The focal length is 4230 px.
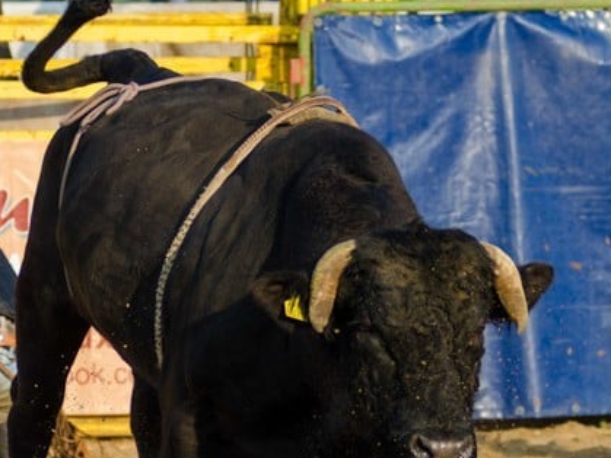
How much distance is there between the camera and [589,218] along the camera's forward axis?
2084cm

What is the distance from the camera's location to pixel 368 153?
11600 mm

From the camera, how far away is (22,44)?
23.8m

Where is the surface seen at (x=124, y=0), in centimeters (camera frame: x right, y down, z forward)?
(-132, -166, 3076)

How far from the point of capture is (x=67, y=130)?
1395 cm

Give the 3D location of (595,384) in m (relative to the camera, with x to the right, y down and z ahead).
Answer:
(1.42, 0.76, 20.80)

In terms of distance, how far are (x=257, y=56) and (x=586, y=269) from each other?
1.95m

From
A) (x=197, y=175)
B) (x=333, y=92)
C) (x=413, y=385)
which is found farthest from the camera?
(x=333, y=92)

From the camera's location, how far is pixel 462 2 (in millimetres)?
20627

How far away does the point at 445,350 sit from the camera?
9.84 metres

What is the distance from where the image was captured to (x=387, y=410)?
9.87 meters

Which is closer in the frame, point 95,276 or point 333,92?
point 95,276

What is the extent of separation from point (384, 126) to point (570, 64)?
1.04 meters

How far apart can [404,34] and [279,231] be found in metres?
9.22

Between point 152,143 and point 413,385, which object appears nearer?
point 413,385

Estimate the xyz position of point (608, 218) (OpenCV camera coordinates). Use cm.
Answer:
(149, -5, 2088)

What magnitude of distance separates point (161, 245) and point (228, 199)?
467 millimetres

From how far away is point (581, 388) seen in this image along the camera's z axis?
20.8m

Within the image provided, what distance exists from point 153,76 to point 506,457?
5775mm

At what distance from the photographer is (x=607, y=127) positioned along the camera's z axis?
68.5 feet

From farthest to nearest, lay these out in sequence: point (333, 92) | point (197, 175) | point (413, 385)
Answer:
point (333, 92), point (197, 175), point (413, 385)

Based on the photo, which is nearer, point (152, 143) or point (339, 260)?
point (339, 260)

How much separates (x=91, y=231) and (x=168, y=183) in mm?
440
